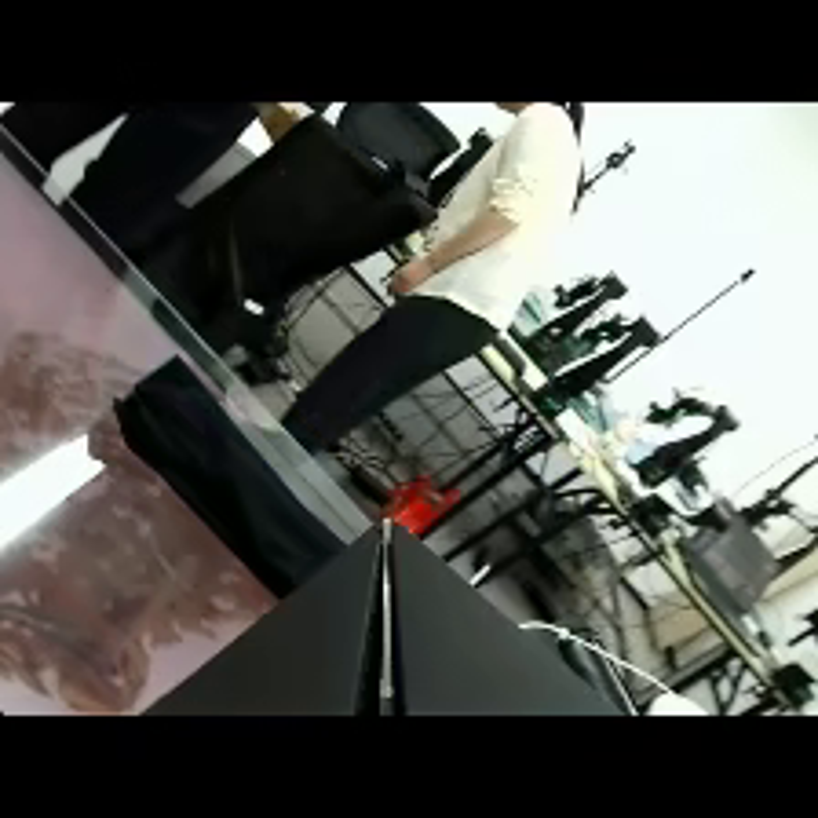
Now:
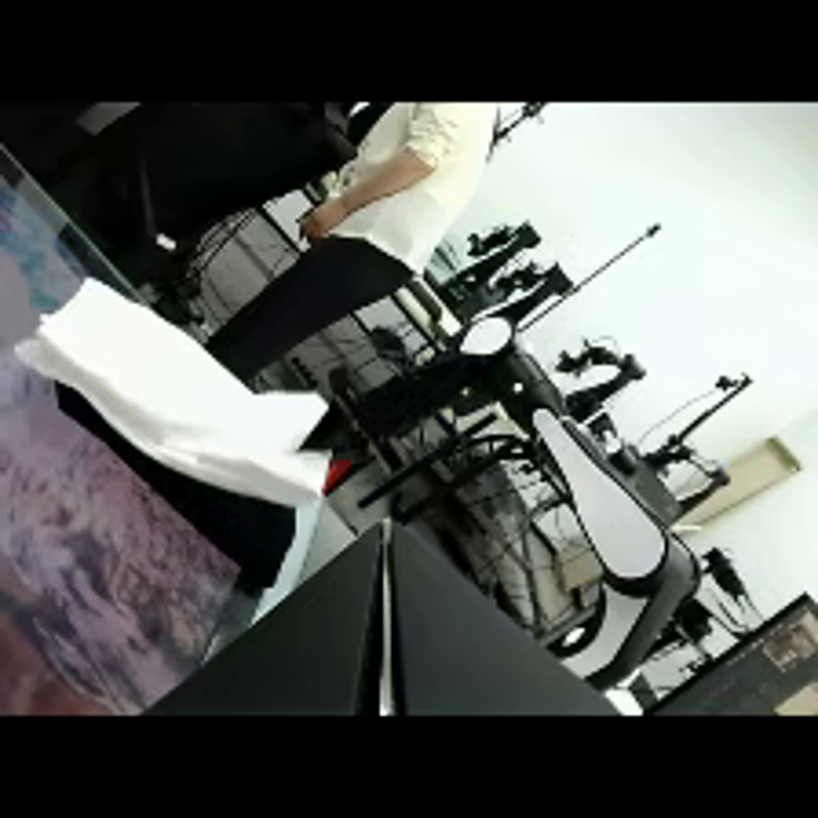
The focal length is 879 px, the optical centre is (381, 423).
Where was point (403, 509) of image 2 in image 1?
[488, 565]
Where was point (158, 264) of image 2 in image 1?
[247, 327]
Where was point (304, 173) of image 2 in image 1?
[386, 235]
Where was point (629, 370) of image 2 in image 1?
[723, 421]
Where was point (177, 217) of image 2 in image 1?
[265, 281]
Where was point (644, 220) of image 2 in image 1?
[734, 269]
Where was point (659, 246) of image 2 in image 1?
[752, 291]
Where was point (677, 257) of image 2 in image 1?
[770, 305]
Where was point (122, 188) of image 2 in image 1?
[212, 255]
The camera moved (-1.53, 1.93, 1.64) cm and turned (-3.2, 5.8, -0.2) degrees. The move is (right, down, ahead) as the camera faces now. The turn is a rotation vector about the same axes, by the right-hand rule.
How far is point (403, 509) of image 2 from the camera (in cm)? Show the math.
Match in image 1: (488, 565)
Lens distortion: small
Corrected for the turn = (488, 565) rotated by (3.2, -5.8, 0.2) degrees = (398, 514)
Parallax in x = 398 - 403 = -5 px, too small to triangulate
Estimated depth: about 361.8 cm
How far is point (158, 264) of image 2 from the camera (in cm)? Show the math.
Match in image 1: (247, 327)
Lens distortion: small
Corrected for the turn = (247, 327) rotated by (3.2, -5.8, 0.2) degrees = (153, 274)
Parallax in y = 274 - 264 = 10 px
Pixels from centre = 274 - 423 = -149 px
Depth = (focal length * move down - pixels from centre * move ahead) / parallax = (879 * 1.93 - (-149) * 1.64) / 10 = (1696.47 - (-244.36)) / 10 = 1940.83 / 10 = 194.1 cm
